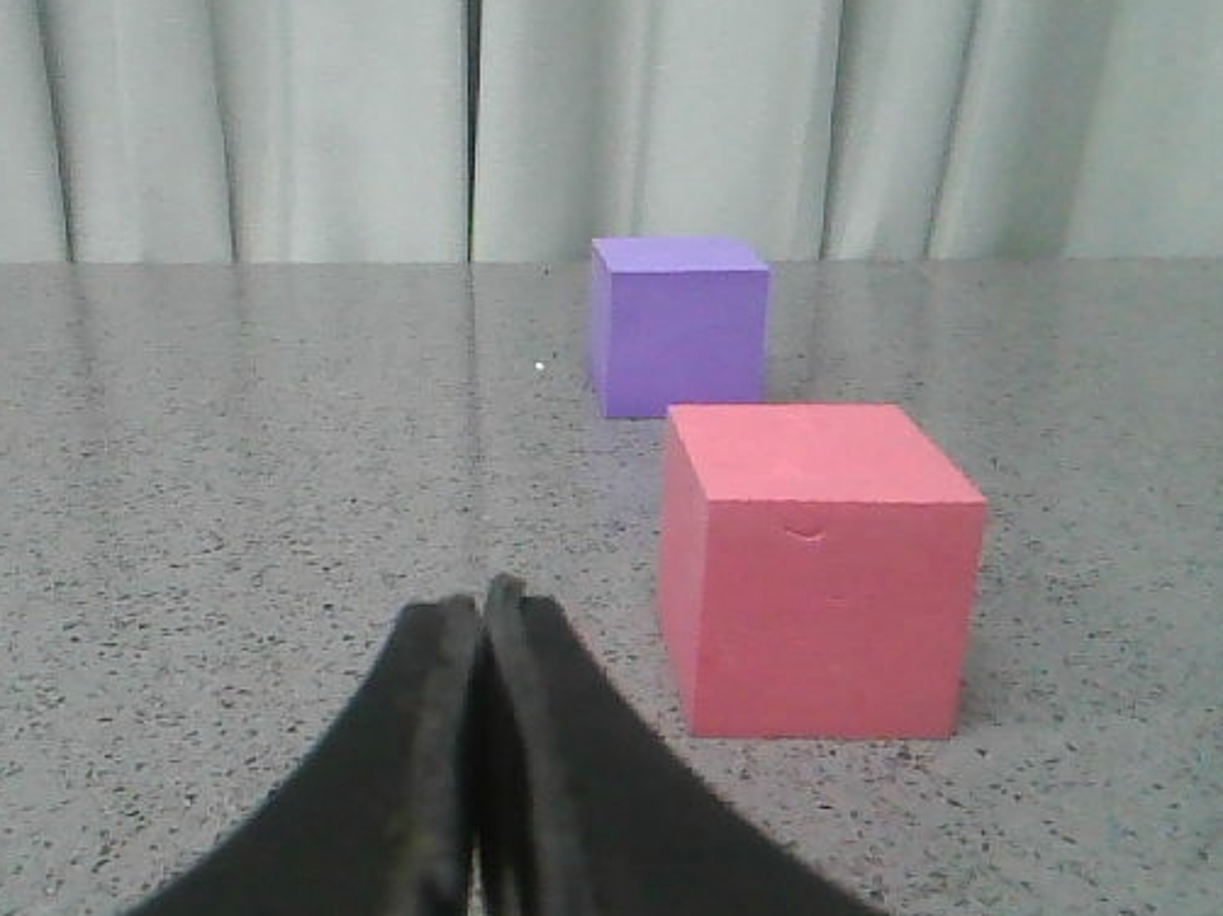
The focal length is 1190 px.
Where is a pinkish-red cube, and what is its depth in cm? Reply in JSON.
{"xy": [824, 529], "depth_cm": 25.7}
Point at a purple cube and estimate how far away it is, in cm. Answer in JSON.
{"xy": [678, 332], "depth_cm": 45.5}
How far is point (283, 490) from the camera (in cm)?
40.5
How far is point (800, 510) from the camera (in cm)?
25.5
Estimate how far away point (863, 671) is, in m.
0.269
